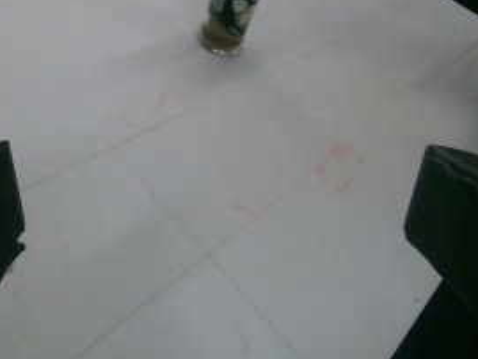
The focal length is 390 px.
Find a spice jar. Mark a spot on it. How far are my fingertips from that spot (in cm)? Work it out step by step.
Where the fingertips would meet: at (207, 175), depth: about 10.8 cm
Spice jar: at (223, 36), depth: about 31.8 cm
Ahead = object depth - fingertip depth = 31.8 - 10.8 = 21.0 cm
Right of the fingertips: about 2.2 cm
Down from the fingertips: about -12.4 cm
Distance = sqrt(ahead^2 + right^2 + down^2) = sqrt(21.0^2 + 2.2^2 + (-12.4)^2) = 24.5 cm
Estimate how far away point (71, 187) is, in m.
0.225
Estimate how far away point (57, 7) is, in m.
0.315
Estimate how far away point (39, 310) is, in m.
0.183
